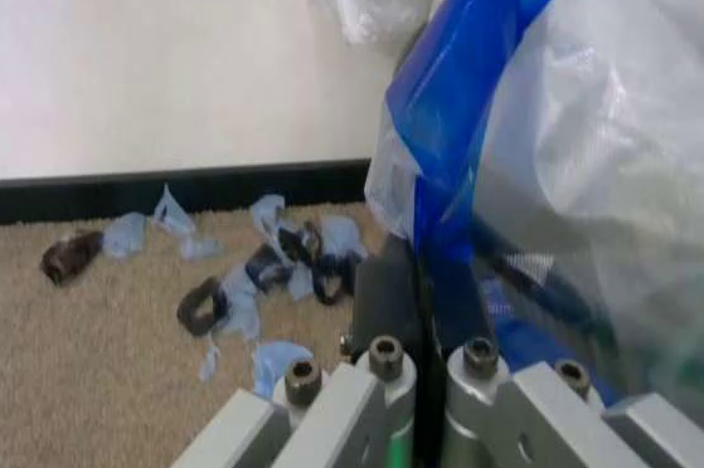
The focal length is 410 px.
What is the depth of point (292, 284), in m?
0.470
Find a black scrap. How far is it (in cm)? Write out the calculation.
Pixel: (199, 326)
Opposite edges: (190, 291), (219, 322)
Size in pixels = sqrt((219 - 190)^2 + (322 - 291)^2) = 42 px
Actual size: about 4.8 cm
Depth = focal length * actual size / size in pixels = 410 * 4.8 / 42 = 46.9 cm
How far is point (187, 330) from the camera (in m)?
0.434
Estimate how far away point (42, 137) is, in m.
0.465
